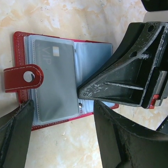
**Does the end effector have to travel left to line up with the open card holder at (17, 38)? Yes or no?**
Yes.

**What's the remaining forward stroke to the grey credit card at (55, 80), in cm? Digits only.**
3.0

**How far in the gripper's pointing direction does the open card holder at (17, 38) lie beyond the fingertips, in cm? Digits only.**
5.4

